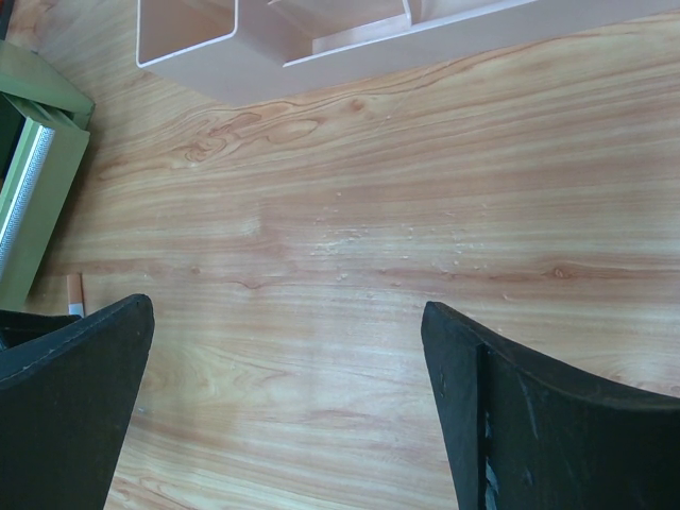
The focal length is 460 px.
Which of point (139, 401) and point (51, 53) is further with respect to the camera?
point (51, 53)

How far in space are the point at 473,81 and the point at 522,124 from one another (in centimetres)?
3.9

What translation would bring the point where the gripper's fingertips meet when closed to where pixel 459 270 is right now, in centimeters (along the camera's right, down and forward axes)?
(8.6, -0.8, 12.0)

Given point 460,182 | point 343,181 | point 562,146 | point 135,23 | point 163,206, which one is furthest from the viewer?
point 135,23

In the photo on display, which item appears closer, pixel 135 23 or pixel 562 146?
pixel 562 146

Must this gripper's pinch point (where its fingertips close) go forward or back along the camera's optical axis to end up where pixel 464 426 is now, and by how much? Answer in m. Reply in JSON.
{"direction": "back", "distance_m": 0.038}

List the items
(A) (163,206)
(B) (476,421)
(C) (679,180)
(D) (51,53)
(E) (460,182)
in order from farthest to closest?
1. (D) (51,53)
2. (A) (163,206)
3. (E) (460,182)
4. (C) (679,180)
5. (B) (476,421)

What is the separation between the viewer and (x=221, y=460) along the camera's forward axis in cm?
34.8

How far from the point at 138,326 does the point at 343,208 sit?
7.52 inches

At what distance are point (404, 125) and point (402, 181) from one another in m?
0.04

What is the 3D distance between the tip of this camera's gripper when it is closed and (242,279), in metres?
0.20

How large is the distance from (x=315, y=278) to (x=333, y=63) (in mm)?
139

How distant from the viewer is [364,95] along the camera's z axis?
0.986ft

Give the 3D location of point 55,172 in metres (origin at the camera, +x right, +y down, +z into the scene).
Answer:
(-0.262, -0.076, 0.398)

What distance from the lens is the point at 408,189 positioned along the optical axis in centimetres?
28.4

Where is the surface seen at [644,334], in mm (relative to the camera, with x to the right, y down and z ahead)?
(144, 38, 227)

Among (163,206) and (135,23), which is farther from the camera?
(135,23)

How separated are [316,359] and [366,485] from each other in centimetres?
8.4

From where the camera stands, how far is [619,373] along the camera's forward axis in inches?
9.10

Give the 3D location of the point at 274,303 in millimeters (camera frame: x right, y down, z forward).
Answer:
(-48, 35, 329)

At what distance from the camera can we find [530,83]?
0.25m

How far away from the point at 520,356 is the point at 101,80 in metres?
0.48

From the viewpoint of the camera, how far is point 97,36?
44.4cm

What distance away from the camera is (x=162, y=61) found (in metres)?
0.27

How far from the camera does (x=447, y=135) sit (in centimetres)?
27.4

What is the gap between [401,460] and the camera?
281 mm

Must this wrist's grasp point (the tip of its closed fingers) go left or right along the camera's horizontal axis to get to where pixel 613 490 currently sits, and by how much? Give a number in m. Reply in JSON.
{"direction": "right", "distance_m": 0.054}
